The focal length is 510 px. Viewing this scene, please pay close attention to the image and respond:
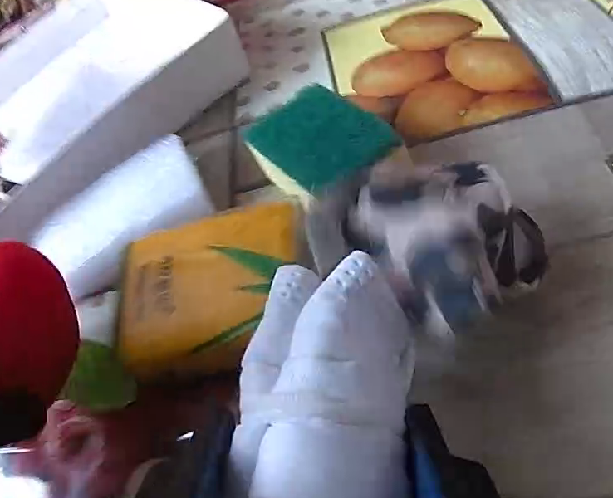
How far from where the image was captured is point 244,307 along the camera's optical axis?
0.16 meters

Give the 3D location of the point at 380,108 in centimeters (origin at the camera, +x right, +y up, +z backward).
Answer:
(3.5, 6.7, -23.5)

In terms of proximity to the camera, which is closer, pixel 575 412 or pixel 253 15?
pixel 575 412

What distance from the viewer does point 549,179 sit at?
18.0cm

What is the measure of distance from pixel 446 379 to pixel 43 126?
0.25 metres

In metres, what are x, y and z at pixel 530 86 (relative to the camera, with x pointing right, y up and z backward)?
(0.102, 0.076, -0.211)

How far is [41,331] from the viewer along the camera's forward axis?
0.483 ft

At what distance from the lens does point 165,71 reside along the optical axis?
24.5cm

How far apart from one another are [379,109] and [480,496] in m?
0.19

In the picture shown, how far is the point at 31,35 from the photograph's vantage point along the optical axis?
388mm

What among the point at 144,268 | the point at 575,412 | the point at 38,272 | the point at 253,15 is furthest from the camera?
the point at 253,15

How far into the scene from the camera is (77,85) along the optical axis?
0.28 meters

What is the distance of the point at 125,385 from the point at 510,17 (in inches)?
10.27

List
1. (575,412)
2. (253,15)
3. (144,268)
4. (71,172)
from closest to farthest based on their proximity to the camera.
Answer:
(575,412) < (144,268) < (71,172) < (253,15)

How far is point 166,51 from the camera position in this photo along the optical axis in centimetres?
33.4

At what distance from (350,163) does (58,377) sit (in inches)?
4.87

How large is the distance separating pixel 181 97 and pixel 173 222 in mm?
85

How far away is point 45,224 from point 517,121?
0.23 m

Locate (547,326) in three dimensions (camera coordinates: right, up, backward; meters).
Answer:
(0.076, -0.024, -0.147)

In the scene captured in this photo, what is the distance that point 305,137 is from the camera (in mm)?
196

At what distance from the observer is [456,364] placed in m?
0.15

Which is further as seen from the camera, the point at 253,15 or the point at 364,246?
the point at 253,15
